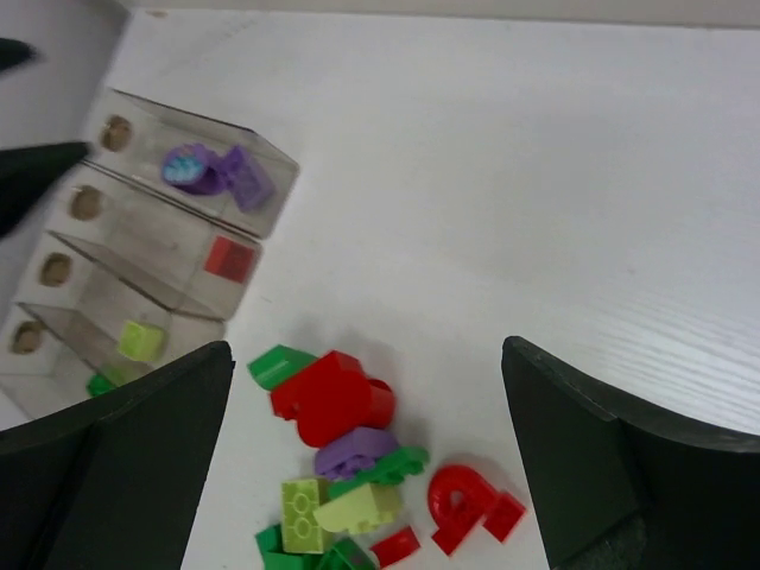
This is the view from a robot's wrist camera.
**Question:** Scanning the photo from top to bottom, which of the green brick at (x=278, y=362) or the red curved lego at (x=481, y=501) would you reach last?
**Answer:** The red curved lego

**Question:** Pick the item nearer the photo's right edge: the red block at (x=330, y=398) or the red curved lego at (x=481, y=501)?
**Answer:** The red curved lego

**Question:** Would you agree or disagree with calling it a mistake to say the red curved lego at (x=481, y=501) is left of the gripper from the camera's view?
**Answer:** Agree

